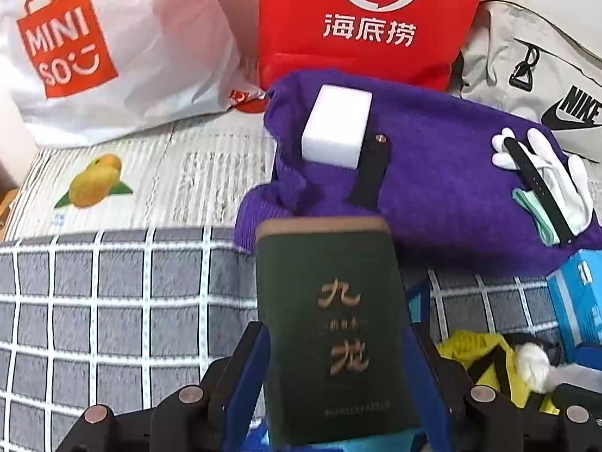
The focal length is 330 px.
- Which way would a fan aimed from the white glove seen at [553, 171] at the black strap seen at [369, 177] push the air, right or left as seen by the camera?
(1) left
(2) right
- 1
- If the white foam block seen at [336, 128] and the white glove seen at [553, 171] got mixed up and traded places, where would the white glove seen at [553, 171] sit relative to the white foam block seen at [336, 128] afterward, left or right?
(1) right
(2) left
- 2
